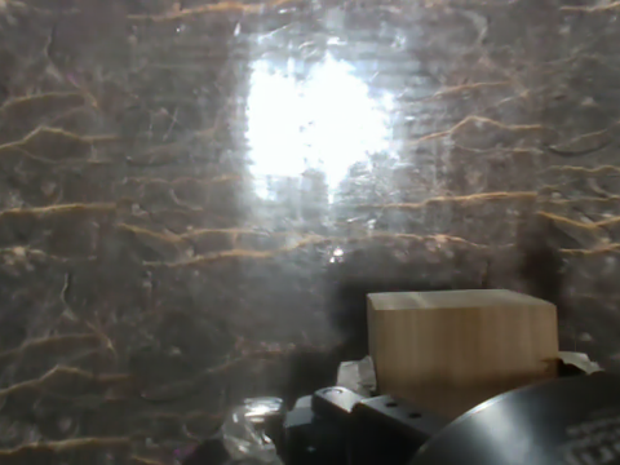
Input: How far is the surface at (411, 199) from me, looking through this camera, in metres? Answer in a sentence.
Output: I'd estimate 0.358m.
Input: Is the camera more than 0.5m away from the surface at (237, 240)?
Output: no
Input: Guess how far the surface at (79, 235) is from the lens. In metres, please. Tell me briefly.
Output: About 0.370m from the camera.
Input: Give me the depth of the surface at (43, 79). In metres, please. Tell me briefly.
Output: 0.363m from the camera.
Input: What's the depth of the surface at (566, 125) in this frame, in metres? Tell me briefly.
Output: Close to 0.349m.
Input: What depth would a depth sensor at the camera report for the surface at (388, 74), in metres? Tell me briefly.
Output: Around 0.353m.
